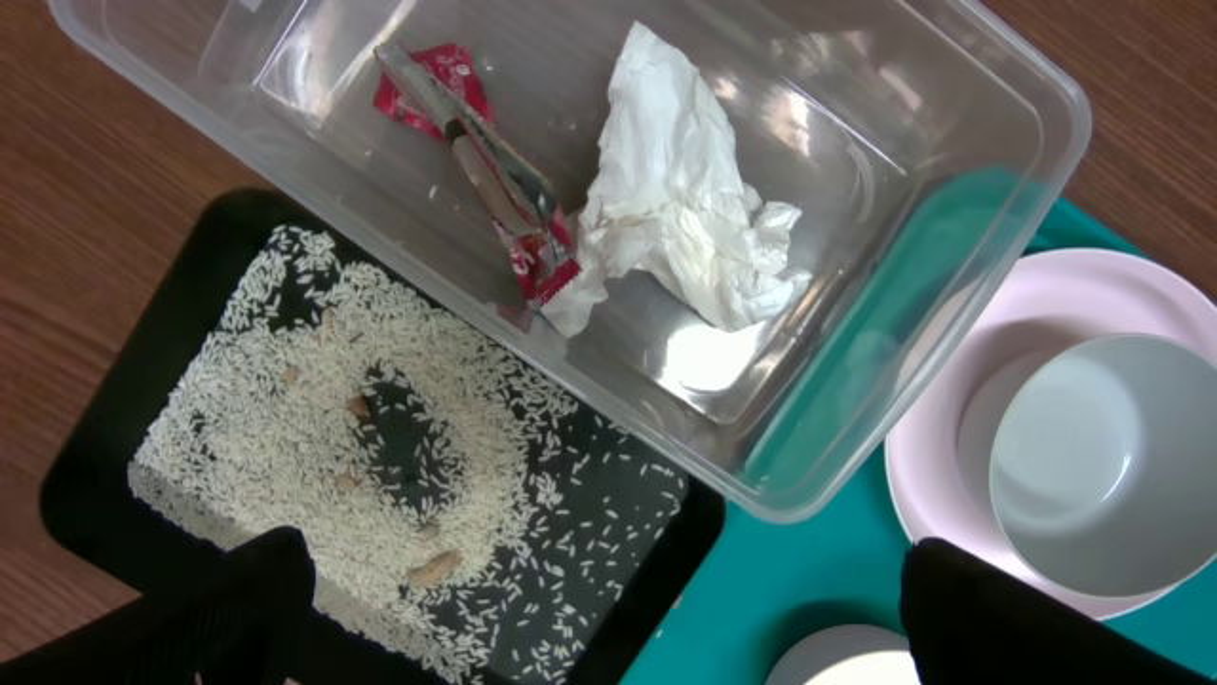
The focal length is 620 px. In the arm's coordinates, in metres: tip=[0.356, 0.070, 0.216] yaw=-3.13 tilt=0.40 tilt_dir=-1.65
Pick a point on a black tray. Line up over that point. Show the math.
Black tray: pixel (103, 524)
Going straight down, the gripper lands at: (594, 421)
Error right in the picture ≈ -0.248 m
Error up in the picture ≈ -0.074 m
Picture right, in the arm's axes = (cos(yaw), sin(yaw)) = (cos(-3.13), sin(-3.13)) = (-1.000, -0.012)
Picture up, in the arm's axes = (-sin(yaw), cos(yaw)) = (0.012, -1.000)
Move = error right · picture right + error up · picture up = -0.248 · (-1.000, -0.012) + (-0.074) · (0.012, -1.000) = (0.247, 0.077) m
Target = tip + move = (0.356, 0.070) + (0.247, 0.077) = (0.603, 0.147) m
Length of the move = √(0.247² + 0.077²) = 0.259 m
Lined up already (within 0.02 m)? 0.259 ≥ 0.02, so no
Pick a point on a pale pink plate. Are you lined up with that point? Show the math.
Pale pink plate: pixel (1079, 295)
Going straight down, the gripper lands at: (594, 421)
Error right in the picture ≈ 0.244 m
Error up in the picture ≈ 0.049 m
Picture right, in the arm's axes = (cos(yaw), sin(yaw)) = (cos(-3.13), sin(-3.13)) = (-1.000, -0.012)
Picture up, in the arm's axes = (-sin(yaw), cos(yaw)) = (0.012, -1.000)
Move = error right · picture right + error up · picture up = 0.244 · (-1.000, -0.012) + 0.049 · (0.012, -1.000) = (-0.243, -0.052) m
Target = tip + move = (0.356, 0.070) + (-0.243, -0.052) = (0.113, 0.018) m
Length of the move = √((-0.243)² + (-0.052)²) = 0.249 m
Lined up (within 0.02 m)? 0.249 ≥ 0.02, so no
